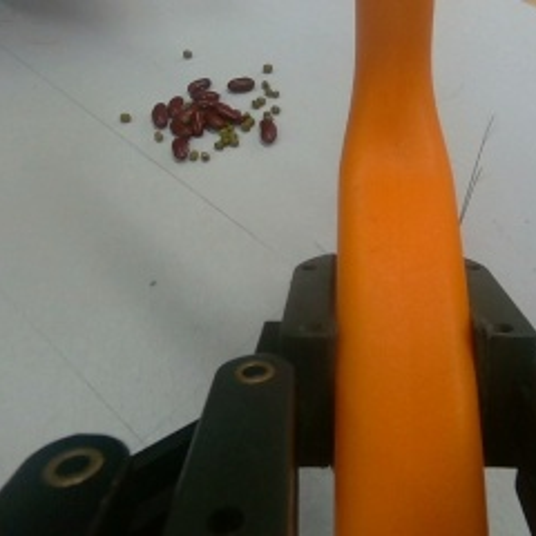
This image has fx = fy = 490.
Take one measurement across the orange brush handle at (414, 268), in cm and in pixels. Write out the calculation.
True size ≈ 2.3 cm
Edges: (338, 268), (463, 268)
Size in the image = 463 − 338 = 125 px
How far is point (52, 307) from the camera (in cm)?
20.1
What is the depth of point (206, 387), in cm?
18.7
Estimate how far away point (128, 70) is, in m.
0.291
